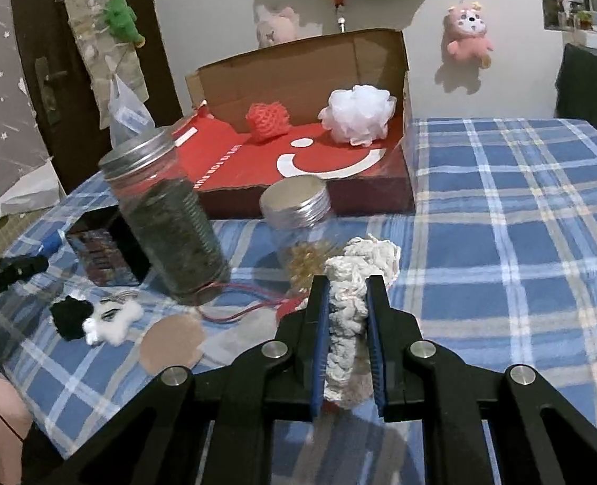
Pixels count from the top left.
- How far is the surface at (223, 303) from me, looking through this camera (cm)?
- Approx. 23.9 centimetres.
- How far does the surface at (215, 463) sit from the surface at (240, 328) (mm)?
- Approx. 158 millimetres.
